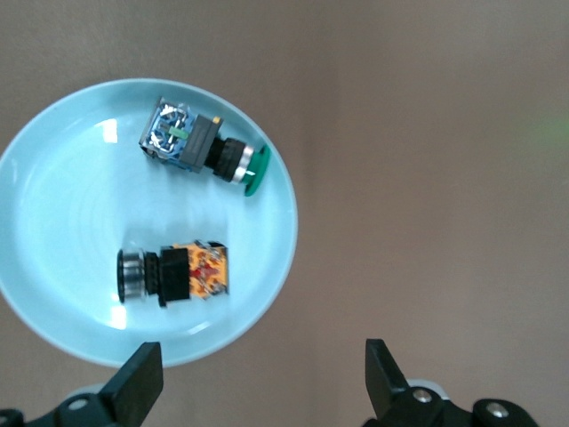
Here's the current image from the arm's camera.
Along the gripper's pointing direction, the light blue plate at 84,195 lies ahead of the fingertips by 6 centimetres.
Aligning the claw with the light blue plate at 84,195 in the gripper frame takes 12 centimetres to the left and 7 centimetres up.
